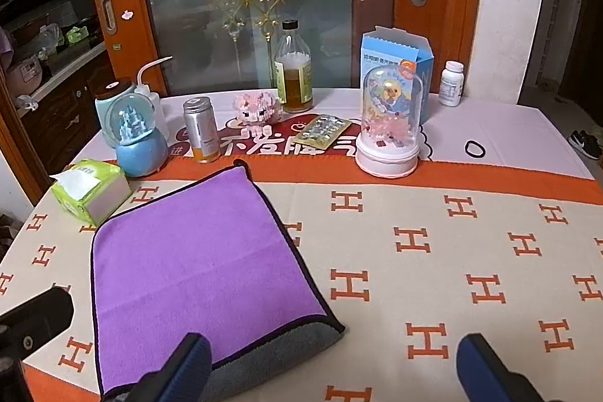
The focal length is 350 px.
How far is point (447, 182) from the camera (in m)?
0.549
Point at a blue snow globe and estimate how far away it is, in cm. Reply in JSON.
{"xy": [140, 148], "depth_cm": 53.2}
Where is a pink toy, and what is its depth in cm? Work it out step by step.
Pixel: (258, 112)
Endpoints: (238, 116), (279, 112)
Size in pixels = √((279 − 238)² + (116 − 112)²) = 41 px
Physical size ≈ 7.7 cm
Depth = focal length × physical size / size in pixels = 350 × 7.7 / 41 = 65.7 cm
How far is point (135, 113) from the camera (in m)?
0.513
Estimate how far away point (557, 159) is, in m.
0.609
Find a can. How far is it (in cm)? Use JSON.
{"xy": [197, 110], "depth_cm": 52.2}
